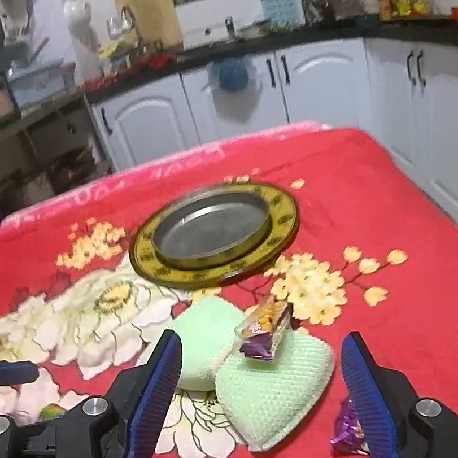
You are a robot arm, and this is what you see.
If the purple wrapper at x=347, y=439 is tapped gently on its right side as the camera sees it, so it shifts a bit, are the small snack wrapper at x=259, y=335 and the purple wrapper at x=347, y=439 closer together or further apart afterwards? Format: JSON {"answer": "closer together"}
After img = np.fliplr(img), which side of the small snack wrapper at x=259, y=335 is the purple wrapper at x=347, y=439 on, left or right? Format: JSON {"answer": "left"}
